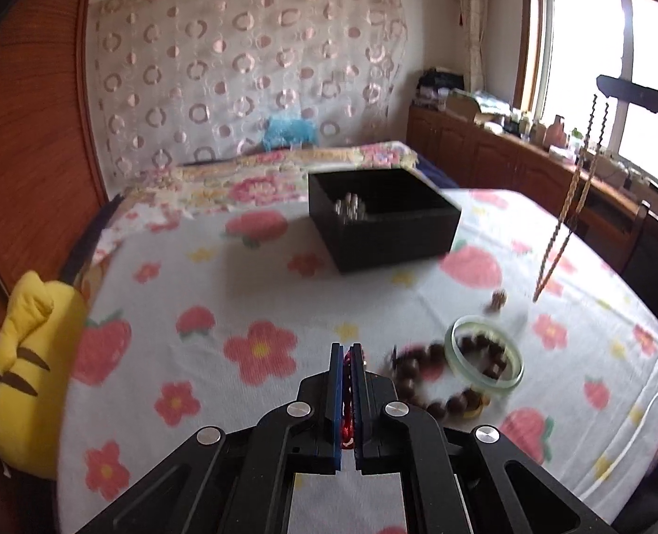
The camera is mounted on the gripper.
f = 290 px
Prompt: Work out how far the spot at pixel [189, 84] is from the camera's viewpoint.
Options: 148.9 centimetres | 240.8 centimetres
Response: 148.9 centimetres

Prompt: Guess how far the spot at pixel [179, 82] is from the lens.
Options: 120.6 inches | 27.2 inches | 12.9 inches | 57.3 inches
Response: 57.3 inches

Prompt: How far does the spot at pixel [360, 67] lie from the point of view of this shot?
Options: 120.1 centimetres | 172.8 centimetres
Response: 172.8 centimetres

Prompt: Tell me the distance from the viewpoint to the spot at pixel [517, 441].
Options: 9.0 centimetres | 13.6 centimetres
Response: 13.6 centimetres

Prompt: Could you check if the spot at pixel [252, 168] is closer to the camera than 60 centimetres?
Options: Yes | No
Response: No

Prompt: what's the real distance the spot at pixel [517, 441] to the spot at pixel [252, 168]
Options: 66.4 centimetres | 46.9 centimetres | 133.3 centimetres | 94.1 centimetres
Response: 133.3 centimetres

